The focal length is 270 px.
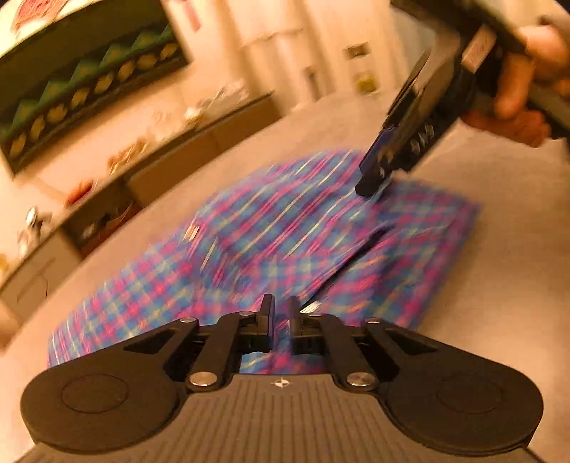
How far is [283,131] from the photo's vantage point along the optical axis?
0.621m

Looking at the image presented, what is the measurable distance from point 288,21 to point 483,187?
1.937 metres

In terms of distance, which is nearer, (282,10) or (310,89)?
(282,10)

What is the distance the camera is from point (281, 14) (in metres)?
1.396

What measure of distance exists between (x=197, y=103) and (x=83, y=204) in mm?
1079

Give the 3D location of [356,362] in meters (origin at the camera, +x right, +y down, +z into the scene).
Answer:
(0.019, 0.033, 0.065)

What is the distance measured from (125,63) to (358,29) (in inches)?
59.27

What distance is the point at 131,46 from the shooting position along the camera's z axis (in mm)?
1168

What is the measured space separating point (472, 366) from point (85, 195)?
173.6 centimetres

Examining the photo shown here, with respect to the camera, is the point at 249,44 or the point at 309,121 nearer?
the point at 309,121

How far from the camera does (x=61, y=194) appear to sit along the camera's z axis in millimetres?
1247

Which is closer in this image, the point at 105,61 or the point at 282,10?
the point at 105,61

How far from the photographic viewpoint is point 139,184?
4.389 ft

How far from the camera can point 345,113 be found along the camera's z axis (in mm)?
595

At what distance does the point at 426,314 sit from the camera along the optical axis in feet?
0.528

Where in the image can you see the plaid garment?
(285, 228)

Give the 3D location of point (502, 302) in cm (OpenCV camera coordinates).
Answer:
(15.7, 4.7, 14.1)

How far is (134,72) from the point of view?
4.155ft

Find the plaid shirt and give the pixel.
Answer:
(271, 242)
